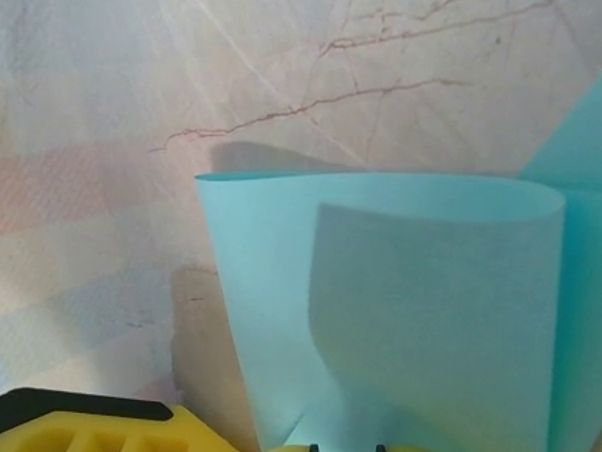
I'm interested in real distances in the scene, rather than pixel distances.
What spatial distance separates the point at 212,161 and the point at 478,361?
5.8 cm

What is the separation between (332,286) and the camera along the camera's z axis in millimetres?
86

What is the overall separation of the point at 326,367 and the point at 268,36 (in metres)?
0.05

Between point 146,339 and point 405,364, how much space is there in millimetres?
89

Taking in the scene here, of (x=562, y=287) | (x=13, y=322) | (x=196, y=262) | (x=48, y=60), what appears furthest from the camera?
(x=13, y=322)

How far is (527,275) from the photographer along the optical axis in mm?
62

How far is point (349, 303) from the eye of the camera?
8.4 cm

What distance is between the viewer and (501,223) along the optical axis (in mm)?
62

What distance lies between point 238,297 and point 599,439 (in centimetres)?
6.3

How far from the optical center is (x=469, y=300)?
0.224 ft

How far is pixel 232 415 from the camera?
127 mm

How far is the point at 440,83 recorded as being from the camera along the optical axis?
0.213 ft

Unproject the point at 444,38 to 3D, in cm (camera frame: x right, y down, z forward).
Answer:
(1.6, -2.1, 6.3)

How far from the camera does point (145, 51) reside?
0.357 ft

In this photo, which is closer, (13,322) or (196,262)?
(196,262)

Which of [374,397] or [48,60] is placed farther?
[48,60]

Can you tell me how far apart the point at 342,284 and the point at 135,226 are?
67 mm

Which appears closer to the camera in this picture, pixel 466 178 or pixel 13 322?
pixel 466 178

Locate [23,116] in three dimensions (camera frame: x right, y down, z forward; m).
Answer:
(-0.077, -0.030, 0.165)

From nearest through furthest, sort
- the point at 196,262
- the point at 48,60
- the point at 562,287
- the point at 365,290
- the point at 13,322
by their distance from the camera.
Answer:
the point at 562,287
the point at 365,290
the point at 196,262
the point at 48,60
the point at 13,322

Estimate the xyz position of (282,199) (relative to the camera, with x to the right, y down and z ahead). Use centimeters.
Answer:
(-0.3, -0.4, 8.8)

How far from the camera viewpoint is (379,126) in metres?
0.07

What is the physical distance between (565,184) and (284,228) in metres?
0.04
